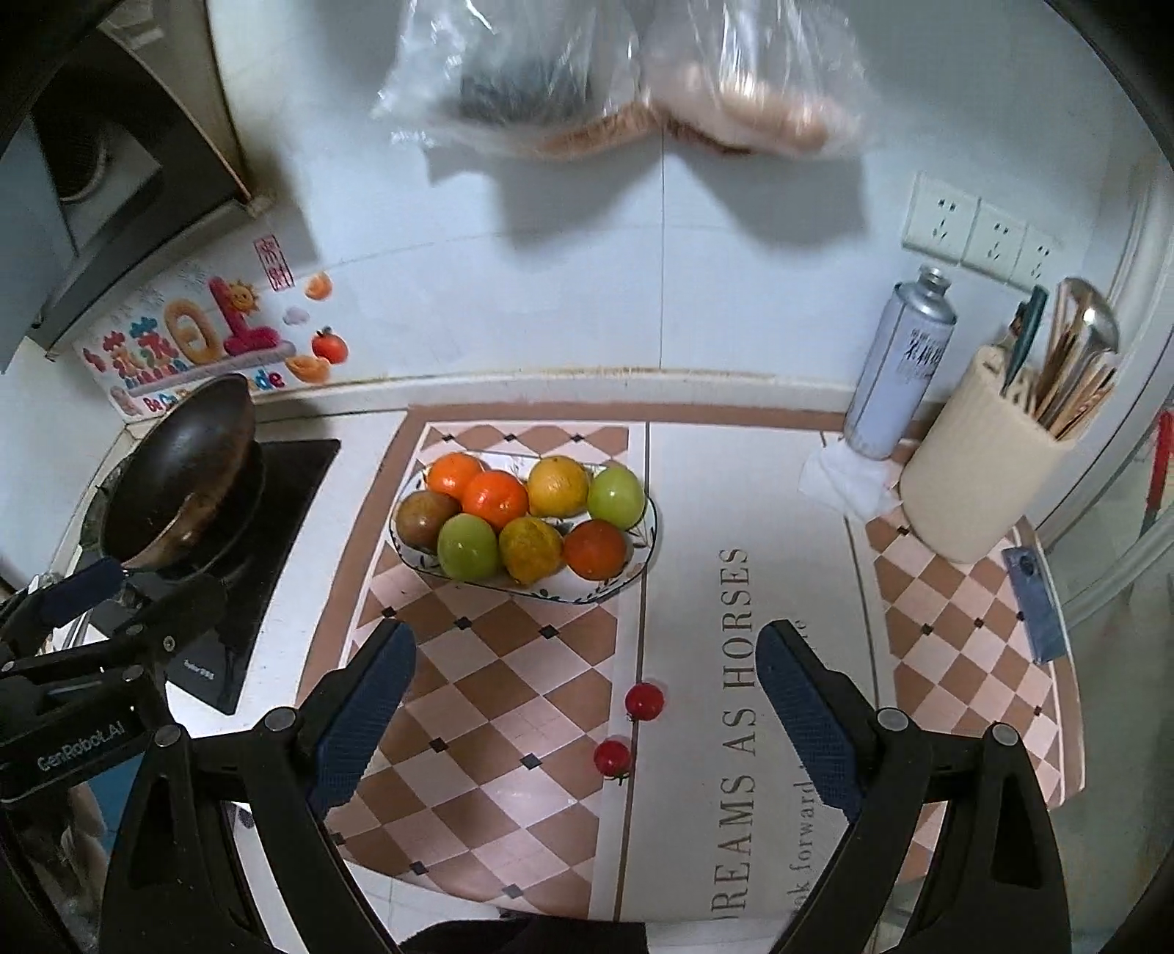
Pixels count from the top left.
Operator: What width must the gripper clear to close on the orange at (593, 548)?
(a) 55 millimetres (b) 114 millimetres
Robot: a
Operator: Quick one: depth of the small red fruit at (646, 700)?
(a) 155 millimetres (b) 336 millimetres
Robot: b
Operator: What is the distance between the camera and the orange at (593, 548)?
(a) 387 millimetres (b) 1090 millimetres (c) 650 millimetres
Robot: a
